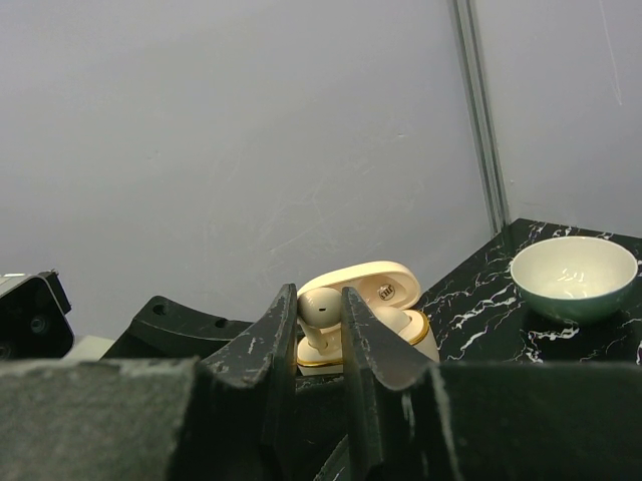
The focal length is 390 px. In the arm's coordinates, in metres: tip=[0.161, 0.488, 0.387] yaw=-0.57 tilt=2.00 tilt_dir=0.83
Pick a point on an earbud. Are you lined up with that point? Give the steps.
Earbud: at (319, 305)
Where the gripper would land, going straight down: (320, 295)
Gap right in the image ≈ 0.000 m
Gap up in the image ≈ -0.009 m
Image right, in the arm's axes = (cos(yaw), sin(yaw)) = (cos(-0.57), sin(-0.57)) = (0.842, -0.540)
Image up, in the arm's axes = (-sin(yaw), cos(yaw)) = (0.540, 0.842)
Move = gap right * image right + gap up * image up = 0.000 * (0.842, -0.540) + (-0.009) * (0.540, 0.842) = (-0.005, -0.008) m
New position = tip + move = (0.161, 0.488) + (-0.005, -0.008) = (0.156, 0.480) m
Distance to move = sqrt((-0.005)^2 + (-0.008)^2) = 0.009 m
Lined up (within 0.02 m)? 0.009 < 0.02, so yes
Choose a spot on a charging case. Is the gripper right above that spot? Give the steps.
Charging case: at (384, 283)
Where the gripper would land, going straight down: (320, 295)
Gap right in the image ≈ 0.024 m
Gap up in the image ≈ 0.003 m
Image right, in the arm's axes = (cos(yaw), sin(yaw)) = (cos(-0.57), sin(-0.57)) = (0.842, -0.540)
Image up, in the arm's axes = (-sin(yaw), cos(yaw)) = (0.540, 0.842)
Move = gap right * image right + gap up * image up = 0.024 * (0.842, -0.540) + 0.003 * (0.540, 0.842) = (0.022, -0.010) m
New position = tip + move = (0.161, 0.488) + (0.022, -0.010) = (0.183, 0.478) m
Distance to move = sqrt(0.022^2 + (-0.010)^2) = 0.024 m
Lined up (within 0.02 m)? 0.024 >= 0.02, so no
